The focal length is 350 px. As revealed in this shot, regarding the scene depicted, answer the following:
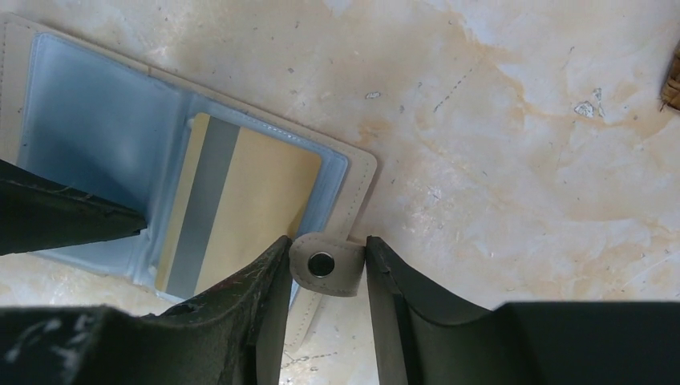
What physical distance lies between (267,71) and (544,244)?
0.142 m

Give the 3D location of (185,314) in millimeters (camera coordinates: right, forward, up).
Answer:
(-31, 69, -24)

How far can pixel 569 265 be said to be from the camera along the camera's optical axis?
0.156m

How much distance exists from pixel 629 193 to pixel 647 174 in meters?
0.010

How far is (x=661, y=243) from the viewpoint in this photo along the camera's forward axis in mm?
151

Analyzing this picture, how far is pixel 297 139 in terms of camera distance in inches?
5.76

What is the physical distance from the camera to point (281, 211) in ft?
0.498

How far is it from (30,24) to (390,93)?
153 millimetres

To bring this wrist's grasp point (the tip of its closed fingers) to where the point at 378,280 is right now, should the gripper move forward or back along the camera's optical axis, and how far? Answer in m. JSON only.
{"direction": "back", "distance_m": 0.041}

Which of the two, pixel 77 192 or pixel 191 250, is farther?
pixel 191 250

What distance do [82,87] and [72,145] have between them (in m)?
0.027

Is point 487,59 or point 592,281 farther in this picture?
point 592,281

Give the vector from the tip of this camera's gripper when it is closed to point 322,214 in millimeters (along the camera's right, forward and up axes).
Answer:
(-4, 5, 12)

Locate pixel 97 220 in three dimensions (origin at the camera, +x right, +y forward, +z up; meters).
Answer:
(-0.100, 0.141, -0.011)

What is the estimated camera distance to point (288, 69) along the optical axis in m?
0.142

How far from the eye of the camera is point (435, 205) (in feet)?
0.500

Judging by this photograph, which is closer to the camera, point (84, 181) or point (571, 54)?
point (571, 54)

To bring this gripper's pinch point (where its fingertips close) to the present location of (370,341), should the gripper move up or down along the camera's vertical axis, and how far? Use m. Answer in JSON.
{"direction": "down", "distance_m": 0.052}

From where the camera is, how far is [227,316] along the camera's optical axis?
6.8 cm

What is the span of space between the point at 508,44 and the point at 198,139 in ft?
0.434

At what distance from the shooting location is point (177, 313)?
0.071 metres

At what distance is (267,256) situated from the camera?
11.7 centimetres

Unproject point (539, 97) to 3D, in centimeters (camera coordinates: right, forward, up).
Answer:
(8.0, 13.9, 3.9)

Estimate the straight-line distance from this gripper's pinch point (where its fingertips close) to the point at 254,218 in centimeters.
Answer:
3.5

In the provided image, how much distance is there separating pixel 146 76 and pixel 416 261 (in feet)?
0.469
